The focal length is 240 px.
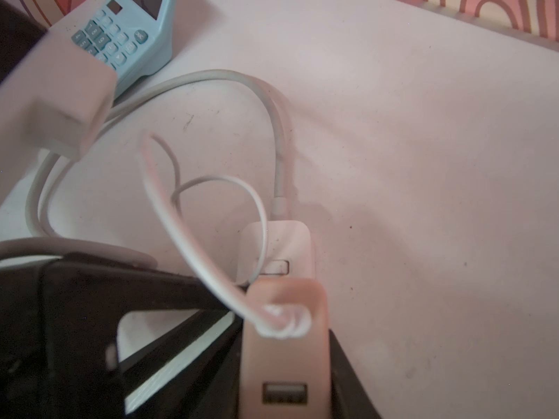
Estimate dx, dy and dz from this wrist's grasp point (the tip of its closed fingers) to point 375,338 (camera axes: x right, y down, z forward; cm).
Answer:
(4.7, 1.4, 2.8)

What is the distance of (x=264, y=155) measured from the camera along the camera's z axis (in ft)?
0.590

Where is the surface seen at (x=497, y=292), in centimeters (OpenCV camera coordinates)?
(11.4, 4.0, 11.8)

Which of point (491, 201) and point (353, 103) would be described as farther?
point (353, 103)

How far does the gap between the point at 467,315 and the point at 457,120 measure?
0.392ft

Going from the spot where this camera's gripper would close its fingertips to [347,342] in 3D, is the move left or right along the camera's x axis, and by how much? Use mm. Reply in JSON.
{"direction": "right", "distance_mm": 32}

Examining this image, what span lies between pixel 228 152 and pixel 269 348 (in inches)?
5.85

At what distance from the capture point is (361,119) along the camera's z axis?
174 millimetres

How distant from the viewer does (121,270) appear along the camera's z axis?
0.080m

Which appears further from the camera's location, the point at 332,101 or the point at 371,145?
the point at 332,101

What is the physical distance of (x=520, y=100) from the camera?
0.155 meters

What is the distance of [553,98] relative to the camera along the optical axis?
0.492 ft

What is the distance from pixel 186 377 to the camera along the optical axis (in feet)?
0.236

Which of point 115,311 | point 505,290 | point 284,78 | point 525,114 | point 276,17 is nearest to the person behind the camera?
point 115,311

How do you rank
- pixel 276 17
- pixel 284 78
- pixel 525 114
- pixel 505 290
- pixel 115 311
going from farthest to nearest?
pixel 276 17, pixel 284 78, pixel 525 114, pixel 505 290, pixel 115 311

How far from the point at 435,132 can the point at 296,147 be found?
0.098 metres

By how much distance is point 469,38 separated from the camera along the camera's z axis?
183mm

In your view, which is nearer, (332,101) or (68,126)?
(68,126)

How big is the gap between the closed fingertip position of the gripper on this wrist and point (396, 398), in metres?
0.066

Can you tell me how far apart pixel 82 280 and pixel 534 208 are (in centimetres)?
21.2

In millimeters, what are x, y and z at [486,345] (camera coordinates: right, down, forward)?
(102, 63, 112)

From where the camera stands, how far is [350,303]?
13.1cm

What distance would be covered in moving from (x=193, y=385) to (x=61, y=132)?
0.097m

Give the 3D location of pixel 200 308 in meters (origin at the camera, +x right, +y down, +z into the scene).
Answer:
(-0.035, 0.040, 0.104)

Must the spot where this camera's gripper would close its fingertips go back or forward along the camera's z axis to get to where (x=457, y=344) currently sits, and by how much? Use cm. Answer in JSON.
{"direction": "forward", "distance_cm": 1.9}

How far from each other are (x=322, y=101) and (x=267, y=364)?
176 mm

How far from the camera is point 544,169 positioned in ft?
0.443
